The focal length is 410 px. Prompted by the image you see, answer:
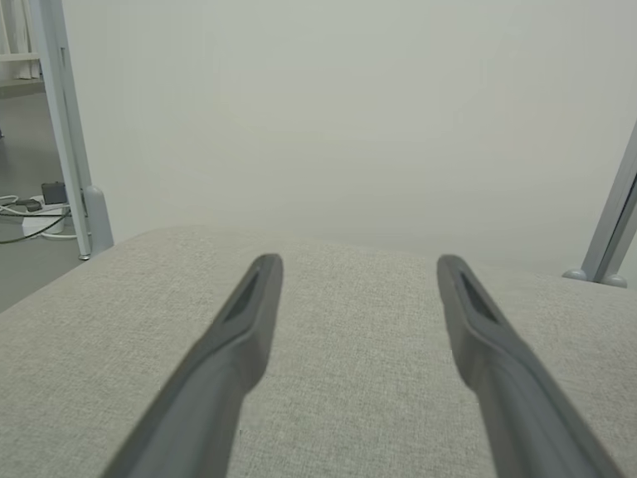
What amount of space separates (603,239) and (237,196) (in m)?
0.679

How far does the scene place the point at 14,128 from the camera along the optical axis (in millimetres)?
2198

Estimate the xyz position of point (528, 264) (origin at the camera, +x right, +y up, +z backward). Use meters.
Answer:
(0.383, -0.047, -0.698)

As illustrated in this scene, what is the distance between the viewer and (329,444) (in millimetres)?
226

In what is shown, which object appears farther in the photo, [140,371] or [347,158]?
[347,158]

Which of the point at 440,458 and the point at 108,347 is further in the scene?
the point at 108,347

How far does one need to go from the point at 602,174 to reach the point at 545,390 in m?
0.695

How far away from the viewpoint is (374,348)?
0.967 feet

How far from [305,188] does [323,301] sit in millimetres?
450

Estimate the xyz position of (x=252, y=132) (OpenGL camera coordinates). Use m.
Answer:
(-0.117, 0.193, -0.759)

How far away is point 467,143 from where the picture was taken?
64.8cm

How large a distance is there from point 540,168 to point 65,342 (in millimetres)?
656

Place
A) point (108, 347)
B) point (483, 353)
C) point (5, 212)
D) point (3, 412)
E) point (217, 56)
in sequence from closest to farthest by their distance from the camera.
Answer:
point (483, 353) < point (3, 412) < point (108, 347) < point (217, 56) < point (5, 212)

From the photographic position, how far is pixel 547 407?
0.059 meters

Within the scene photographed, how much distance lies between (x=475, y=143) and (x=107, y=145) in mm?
719

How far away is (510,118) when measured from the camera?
0.610m

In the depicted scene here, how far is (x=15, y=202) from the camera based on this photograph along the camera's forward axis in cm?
139.9

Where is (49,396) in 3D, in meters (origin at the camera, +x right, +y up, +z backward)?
(-0.161, -0.095, -0.262)

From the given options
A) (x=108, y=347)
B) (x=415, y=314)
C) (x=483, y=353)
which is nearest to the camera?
(x=483, y=353)

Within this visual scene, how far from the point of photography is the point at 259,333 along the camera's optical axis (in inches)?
3.25

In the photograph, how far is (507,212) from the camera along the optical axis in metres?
0.673

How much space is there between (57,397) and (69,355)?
0.040 meters
